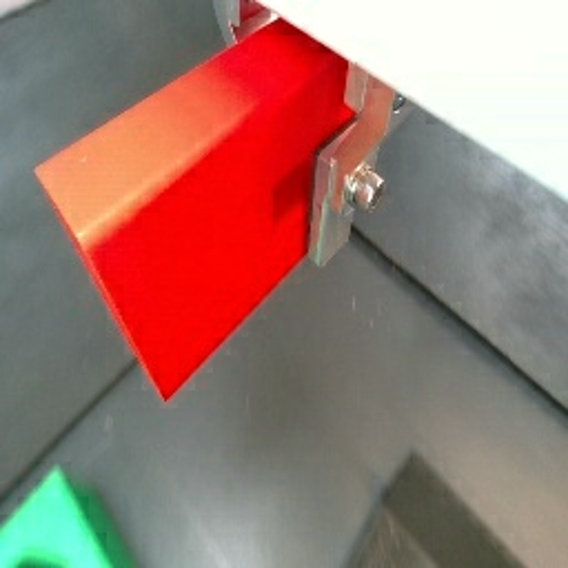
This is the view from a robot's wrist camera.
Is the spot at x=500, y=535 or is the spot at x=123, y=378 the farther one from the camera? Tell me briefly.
That's the spot at x=123, y=378.
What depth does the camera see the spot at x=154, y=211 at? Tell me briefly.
Approximately 0.086 metres.
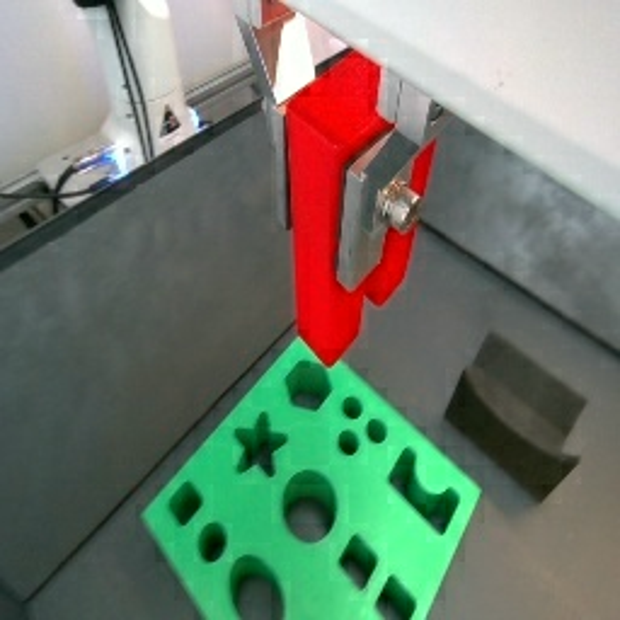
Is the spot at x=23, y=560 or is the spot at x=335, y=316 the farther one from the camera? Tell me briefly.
That's the spot at x=23, y=560.
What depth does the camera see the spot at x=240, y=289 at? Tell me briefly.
Approximately 0.484 metres.
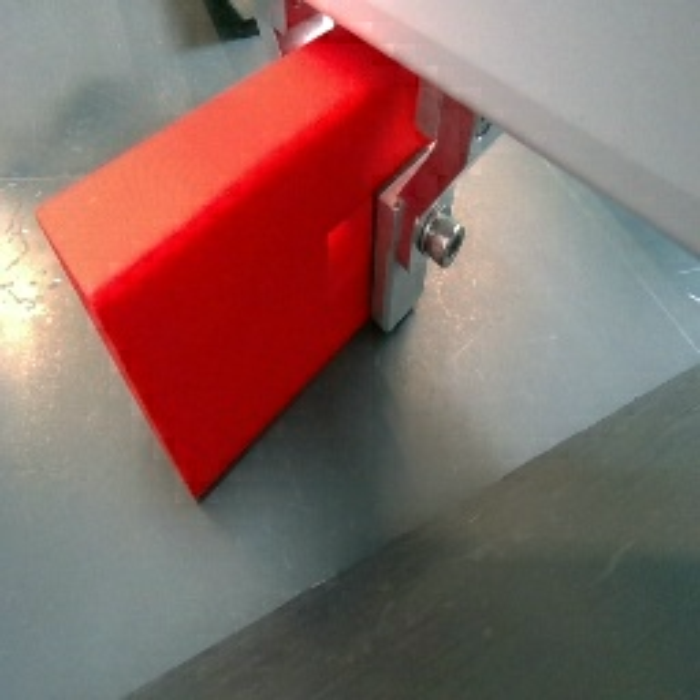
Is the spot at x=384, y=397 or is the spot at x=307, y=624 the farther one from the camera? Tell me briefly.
That's the spot at x=384, y=397.
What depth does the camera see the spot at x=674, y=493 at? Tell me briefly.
Approximately 0.090 metres.
